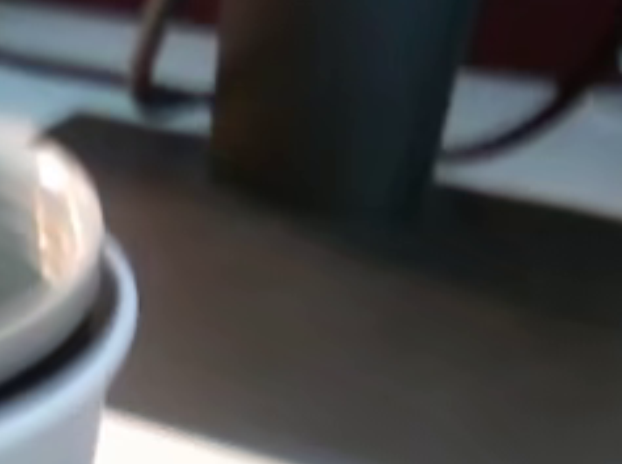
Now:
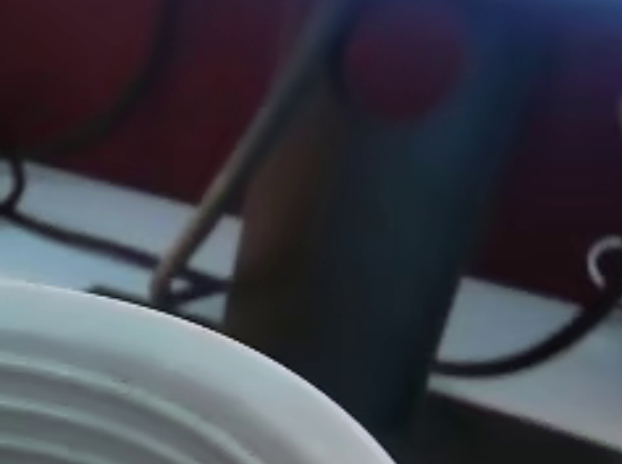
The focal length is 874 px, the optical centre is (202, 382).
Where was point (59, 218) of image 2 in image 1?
[29, 48]
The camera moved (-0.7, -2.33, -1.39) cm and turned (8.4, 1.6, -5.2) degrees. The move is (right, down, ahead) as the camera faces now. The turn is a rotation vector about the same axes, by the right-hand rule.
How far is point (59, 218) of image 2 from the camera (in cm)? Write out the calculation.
Same point in image 1: (29, 48)
Lens distortion: small
With the camera's turn undone = (29, 48) rotated by (-8.4, -1.6, 5.2) degrees = (36, 172)
Parallax in y = 172 − 218 = -46 px
Pixels from centre = 172 − 382 = -210 px
Depth = (focal length × move down − pixels from centre × move ahead) / parallax = (874 × (-2.33) − (-210) × (-1.39)) / (-46) = (-2036.42 − 291.9) / (-46) = -2328.32 / (-46) = 50.6 cm
